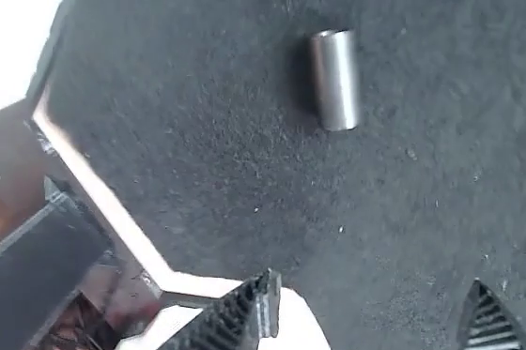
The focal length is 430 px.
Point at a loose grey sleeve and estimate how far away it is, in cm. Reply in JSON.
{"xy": [335, 79], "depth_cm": 16.7}
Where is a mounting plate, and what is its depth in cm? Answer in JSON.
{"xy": [103, 220], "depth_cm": 20.8}
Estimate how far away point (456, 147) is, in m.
0.185
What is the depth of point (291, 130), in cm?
18.4
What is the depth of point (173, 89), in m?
0.178
